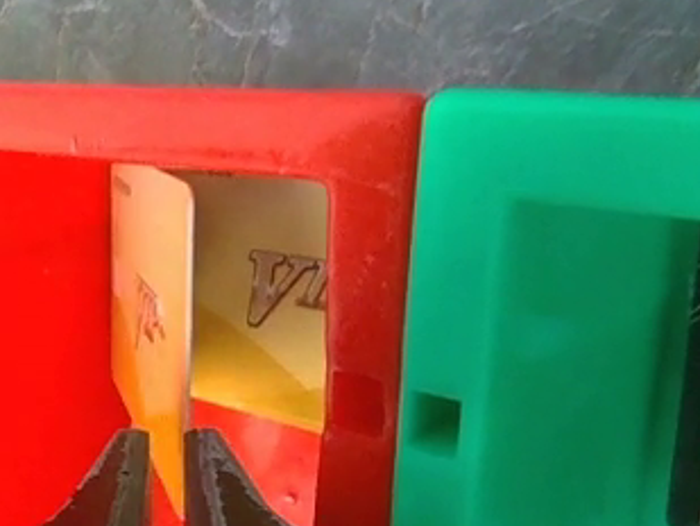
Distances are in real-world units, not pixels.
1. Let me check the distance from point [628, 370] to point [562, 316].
~34 mm.
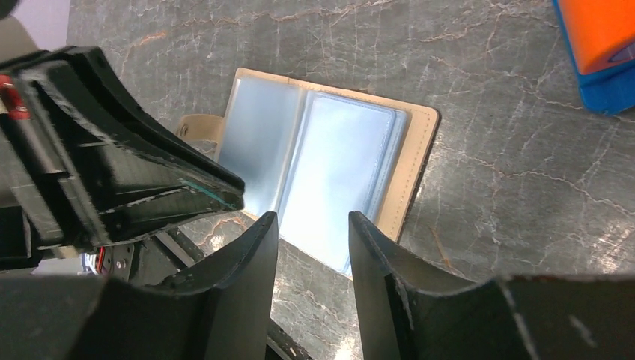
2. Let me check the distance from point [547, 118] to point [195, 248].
~278 mm.
